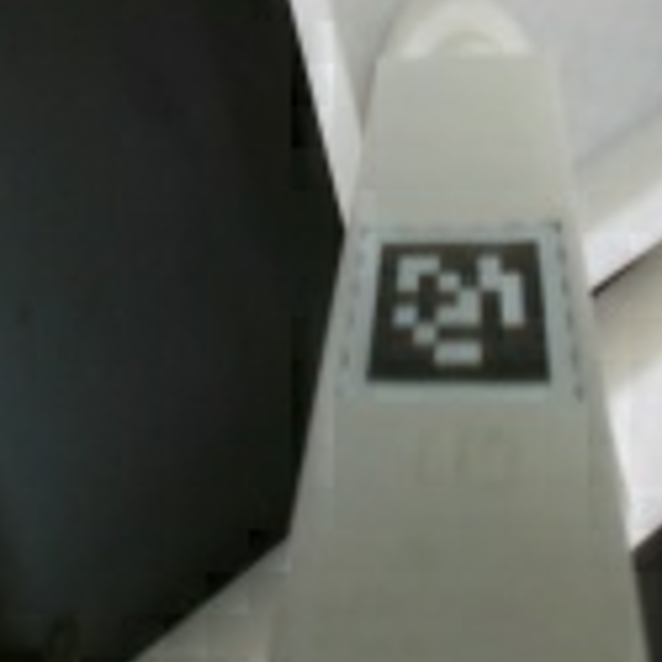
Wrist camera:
Tell me which of the surface at (532, 309) and the surface at (421, 140) sits nearer to the lens. -> The surface at (532, 309).
What depth does the camera see the surface at (119, 627) at? [cm] -> Around 21.5 cm.
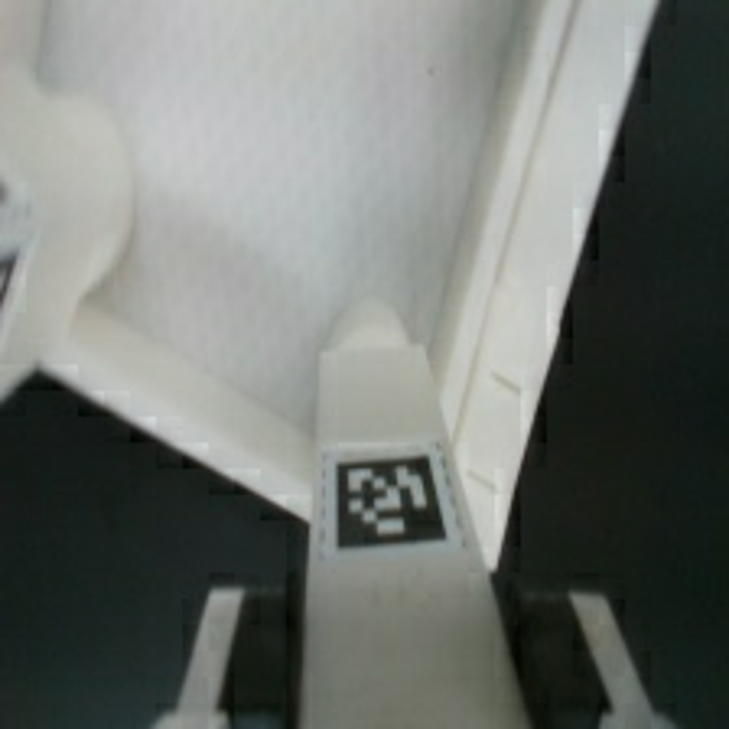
What depth does the camera see the surface at (109, 304) at? [cm] -> Around 17.3 cm.
